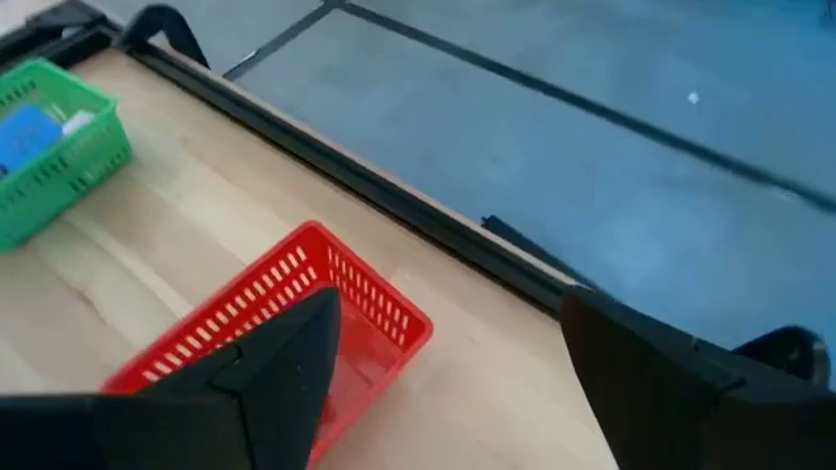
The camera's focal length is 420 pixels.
Relative to the gripper, the red basket at (308, 263) is on the left.
The Euclidean distance from the gripper fingertips to the green basket at (42, 188) is 37.7 cm.
The red basket at (308, 263) lies ahead of the gripper tips, along the gripper axis, by 17.5 cm.
